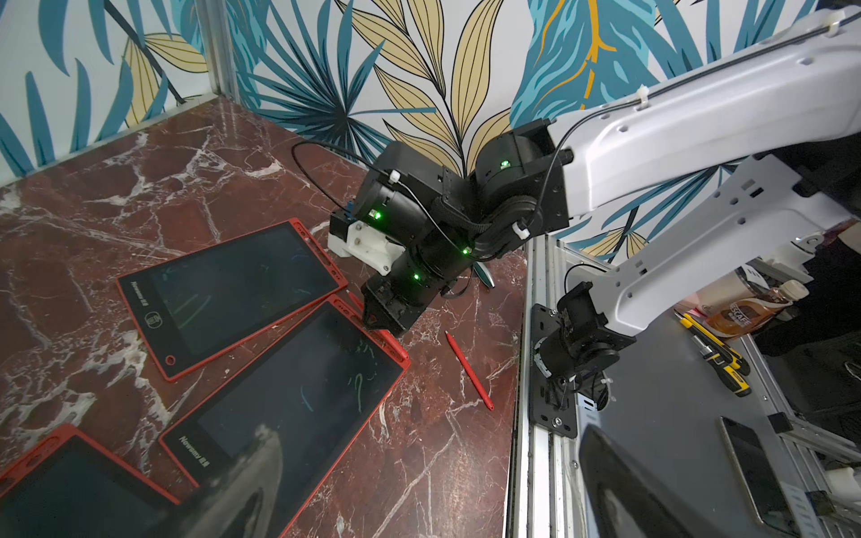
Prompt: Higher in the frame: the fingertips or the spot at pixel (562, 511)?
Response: The fingertips are higher in the frame.

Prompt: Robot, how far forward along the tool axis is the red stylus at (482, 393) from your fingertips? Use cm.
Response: The red stylus at (482, 393) is 23.6 cm ahead.

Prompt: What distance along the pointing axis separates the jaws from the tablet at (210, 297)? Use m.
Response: 0.255 m from the fingertips.

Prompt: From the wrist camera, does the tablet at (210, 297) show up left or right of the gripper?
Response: Left, as far as I can tell.

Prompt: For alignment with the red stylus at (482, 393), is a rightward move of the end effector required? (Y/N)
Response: Y

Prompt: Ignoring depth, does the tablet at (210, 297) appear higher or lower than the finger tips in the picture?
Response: The tablet at (210, 297) is higher in the picture.

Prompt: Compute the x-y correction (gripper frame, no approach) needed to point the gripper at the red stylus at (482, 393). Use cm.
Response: Move 7.4 cm to the right and 24.5 cm down.

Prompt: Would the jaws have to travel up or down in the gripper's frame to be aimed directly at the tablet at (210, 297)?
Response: For pointing at the tablet at (210, 297), the required vertical shift in gripper coordinates is down.

